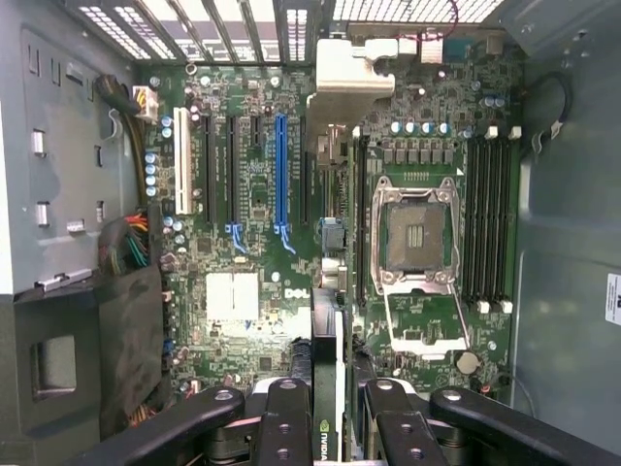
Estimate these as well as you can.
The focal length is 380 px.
### How far into the scene is the green motherboard seen at 253,321, counting from the camera? Measure in inches. A rough figure will do.
13 in

### How far into the scene is point 162,357, counting from the camera? Measure in inches. A rough figure will do.
13 in

### How far into the scene is point 409,91, counting from the camera? Measure in inches. A rough figure will do.
13 in

### How far into the scene is the empty CPU socket seen at 417,234, counting from the camera? Measure in inches. A rough figure will do.
13 in

### How far into the scene is point 139,417, counting from the camera? Measure in inches. A rough figure will do.
11 in

### How far into the scene is point 483,44, counting from the camera? Measure in inches. A rough figure will do.
12 in

### Give the depth of point 437,357 relative to the camera. Measure in inches. A rough figure will do.
11 in

